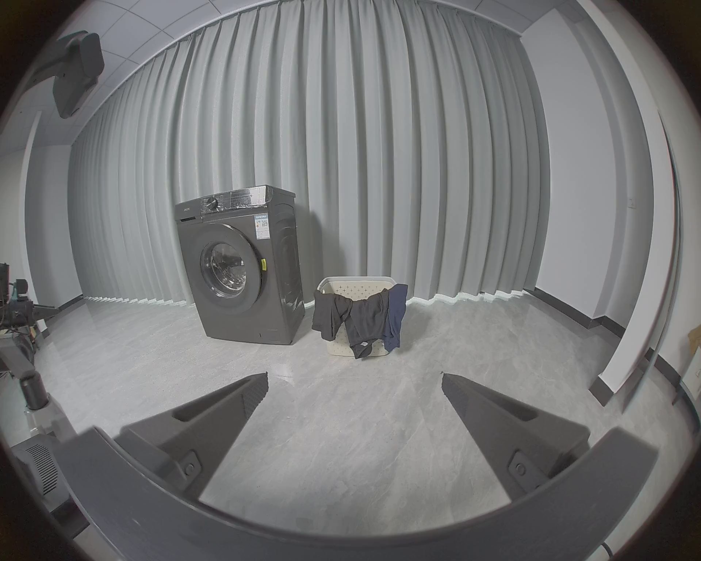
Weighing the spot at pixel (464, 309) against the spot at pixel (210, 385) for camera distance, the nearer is the spot at pixel (210, 385).
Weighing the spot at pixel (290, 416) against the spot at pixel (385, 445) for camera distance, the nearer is the spot at pixel (385, 445).
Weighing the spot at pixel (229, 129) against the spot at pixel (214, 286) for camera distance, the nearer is the spot at pixel (214, 286).
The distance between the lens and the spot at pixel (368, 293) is 107 centimetres.
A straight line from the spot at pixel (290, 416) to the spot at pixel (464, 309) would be 137 centimetres long.
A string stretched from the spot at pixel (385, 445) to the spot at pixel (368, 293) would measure 74 centimetres.
